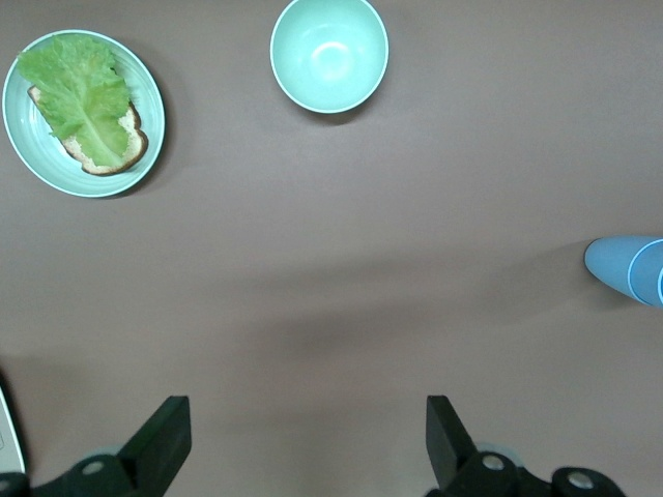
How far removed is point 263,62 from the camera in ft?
1.652

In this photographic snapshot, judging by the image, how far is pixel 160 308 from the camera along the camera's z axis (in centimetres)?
56.4

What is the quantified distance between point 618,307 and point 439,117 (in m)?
0.367

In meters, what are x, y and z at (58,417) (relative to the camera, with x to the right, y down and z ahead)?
(-0.416, 0.248, 0.598)

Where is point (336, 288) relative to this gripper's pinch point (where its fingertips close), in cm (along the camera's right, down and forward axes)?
(1.2, -1.3, 39.3)

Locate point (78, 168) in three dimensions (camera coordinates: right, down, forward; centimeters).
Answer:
(-33.6, -11.1, 52.1)

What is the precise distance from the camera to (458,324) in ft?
1.856

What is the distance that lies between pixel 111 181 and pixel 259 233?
203 mm

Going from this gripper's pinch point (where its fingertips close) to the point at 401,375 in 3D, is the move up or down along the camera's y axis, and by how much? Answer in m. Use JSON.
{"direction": "down", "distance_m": 0.115}

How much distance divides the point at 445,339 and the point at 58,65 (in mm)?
609

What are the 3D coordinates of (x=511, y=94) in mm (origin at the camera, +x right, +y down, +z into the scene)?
(225, -202, 508)

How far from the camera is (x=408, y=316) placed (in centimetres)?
56.4

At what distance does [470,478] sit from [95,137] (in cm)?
54.6

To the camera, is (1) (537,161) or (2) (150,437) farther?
(1) (537,161)

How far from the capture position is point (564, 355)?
0.574 meters

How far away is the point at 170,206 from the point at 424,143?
0.347 m

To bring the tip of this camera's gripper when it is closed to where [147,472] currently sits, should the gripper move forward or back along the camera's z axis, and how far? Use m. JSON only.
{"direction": "back", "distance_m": 0.047}

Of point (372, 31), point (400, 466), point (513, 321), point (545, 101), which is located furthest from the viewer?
point (400, 466)

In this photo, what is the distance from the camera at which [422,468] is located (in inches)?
24.01

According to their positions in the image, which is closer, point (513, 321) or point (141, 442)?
point (141, 442)

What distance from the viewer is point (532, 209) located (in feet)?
1.754

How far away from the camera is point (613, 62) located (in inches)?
19.66

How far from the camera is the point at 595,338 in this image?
568mm

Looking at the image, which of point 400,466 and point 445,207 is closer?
point 445,207

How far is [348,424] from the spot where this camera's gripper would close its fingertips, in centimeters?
47.4

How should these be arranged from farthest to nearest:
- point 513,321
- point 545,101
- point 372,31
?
point 513,321
point 545,101
point 372,31

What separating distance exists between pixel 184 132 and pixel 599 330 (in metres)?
0.633
